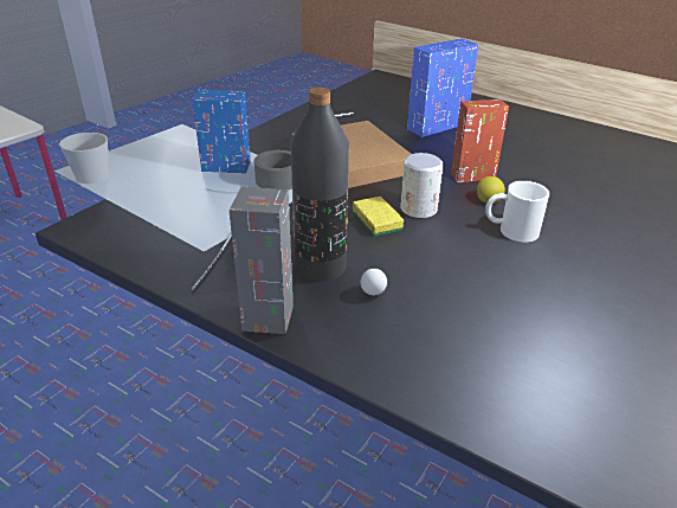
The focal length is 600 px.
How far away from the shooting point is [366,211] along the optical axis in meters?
1.14

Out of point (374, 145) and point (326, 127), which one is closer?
point (326, 127)

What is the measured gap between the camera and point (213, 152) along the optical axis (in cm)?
128.1

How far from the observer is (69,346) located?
2.13 metres

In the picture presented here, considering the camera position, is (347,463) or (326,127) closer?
(326,127)

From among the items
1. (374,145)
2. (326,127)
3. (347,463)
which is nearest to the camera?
(326,127)

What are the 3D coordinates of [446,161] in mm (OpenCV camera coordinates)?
(253, -217, 1375)

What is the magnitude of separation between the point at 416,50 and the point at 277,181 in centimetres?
48.5

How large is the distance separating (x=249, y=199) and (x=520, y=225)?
0.54 m

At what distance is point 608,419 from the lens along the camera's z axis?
2.501 ft

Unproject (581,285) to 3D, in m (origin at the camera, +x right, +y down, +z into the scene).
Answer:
(0.417, 0.054, 0.995)

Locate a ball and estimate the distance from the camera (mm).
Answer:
(373, 282), 943 mm

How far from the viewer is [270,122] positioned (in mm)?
1537

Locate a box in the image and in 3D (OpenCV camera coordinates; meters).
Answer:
[221, 130], at (-0.240, -0.256, 1.252)

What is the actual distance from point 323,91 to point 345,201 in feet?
0.57

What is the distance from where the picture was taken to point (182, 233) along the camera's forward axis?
3.642ft

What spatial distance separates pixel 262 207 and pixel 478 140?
0.63 m

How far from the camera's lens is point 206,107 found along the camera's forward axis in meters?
1.22

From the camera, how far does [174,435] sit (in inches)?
71.66
